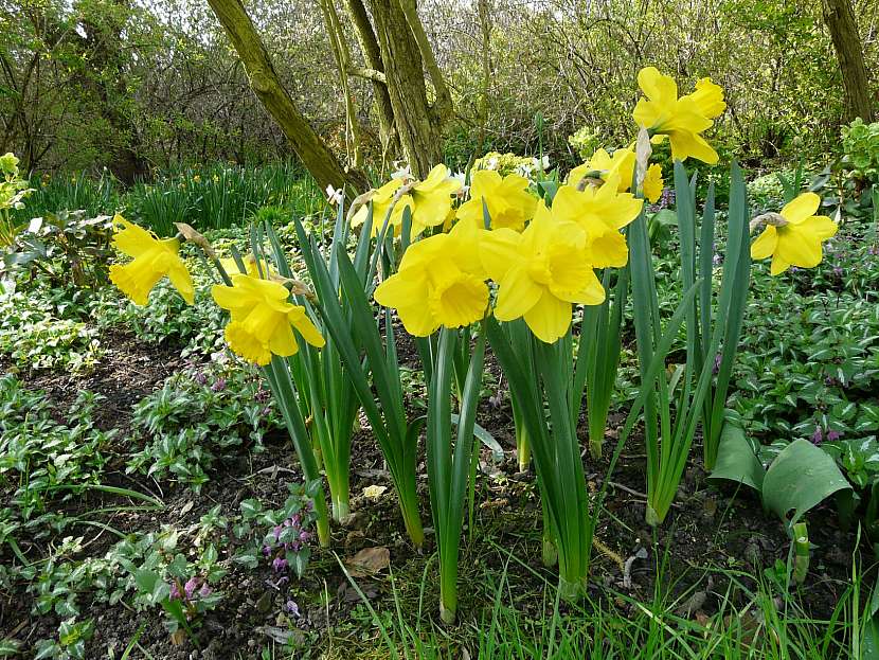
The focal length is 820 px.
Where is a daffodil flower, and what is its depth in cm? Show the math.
Location: (541, 273)
Edge pixels: (524, 230), (564, 332)
Size in pixels = sqrt((564 - 524)^2 + (332 - 230)^2) = 110 px
Physical size: about 8.5 cm
Distance = focal length * physical size / size in pixels = 820 * 8.5 / 110 = 63.4 cm
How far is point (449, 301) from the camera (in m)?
0.652
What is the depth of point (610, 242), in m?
0.666
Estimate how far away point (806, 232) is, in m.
0.826
